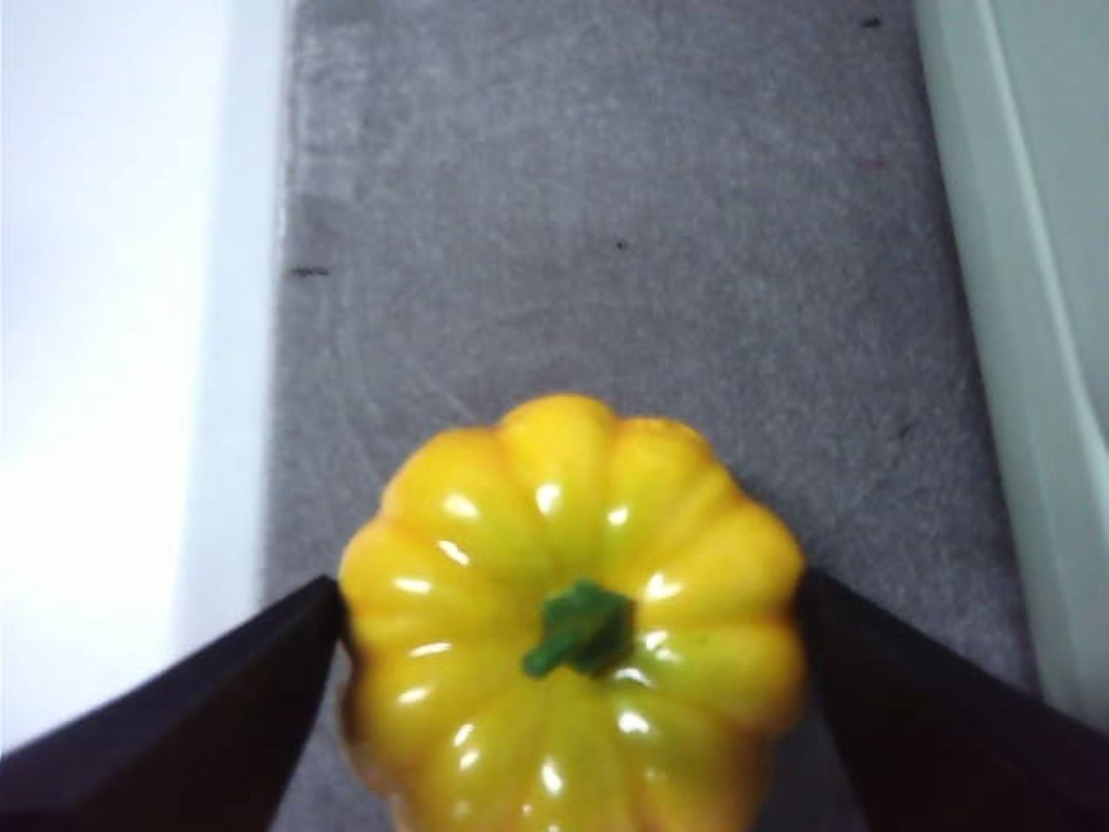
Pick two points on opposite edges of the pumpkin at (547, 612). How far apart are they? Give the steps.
Real size ≈ 6.3 cm
Endpoints: (349, 612), (789, 612)
Size in the image = 789 - 349 = 440 px
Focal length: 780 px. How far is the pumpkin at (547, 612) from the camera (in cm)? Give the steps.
Depth = focal length · real size / size in the image = 780 · 6.3 / 440 = 11.2 cm
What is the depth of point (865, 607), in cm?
10.7
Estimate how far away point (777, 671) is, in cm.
10.7
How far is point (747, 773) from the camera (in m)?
0.104
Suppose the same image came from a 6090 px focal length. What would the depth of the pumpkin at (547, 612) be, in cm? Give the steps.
Depth = focal length · real size / size in the image = 6090 · 6.3 / 440 = 87.2 cm
